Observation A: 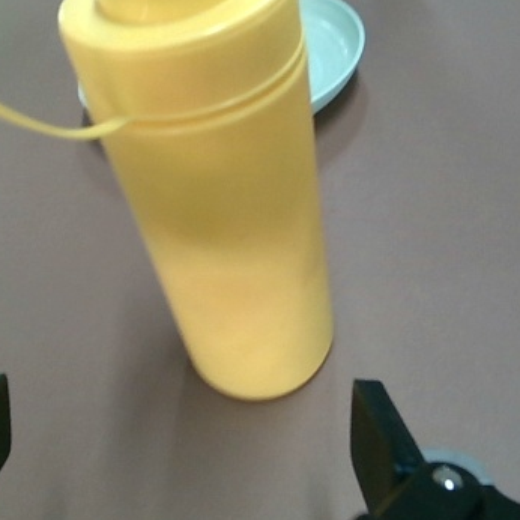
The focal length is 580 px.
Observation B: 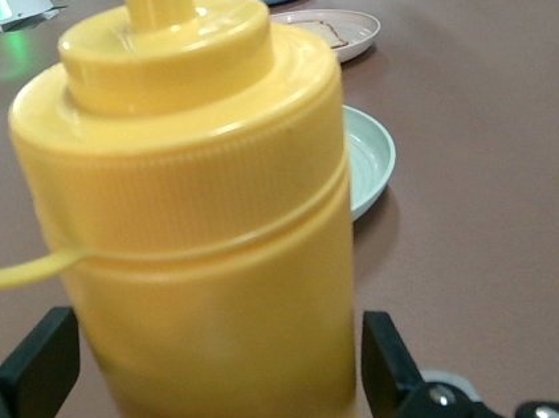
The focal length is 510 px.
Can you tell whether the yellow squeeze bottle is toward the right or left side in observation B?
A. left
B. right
A.
